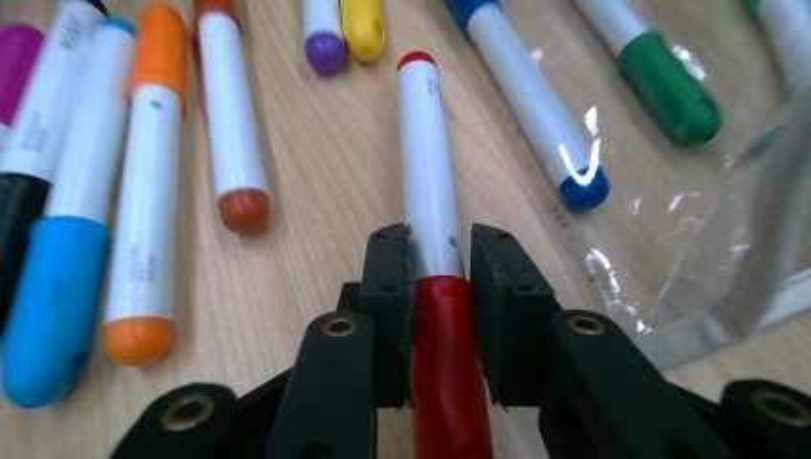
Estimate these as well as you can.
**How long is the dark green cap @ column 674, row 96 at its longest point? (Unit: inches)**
1.9in

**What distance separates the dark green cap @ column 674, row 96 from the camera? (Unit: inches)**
5.9in

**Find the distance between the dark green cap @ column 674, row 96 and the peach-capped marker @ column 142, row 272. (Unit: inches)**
7.1in

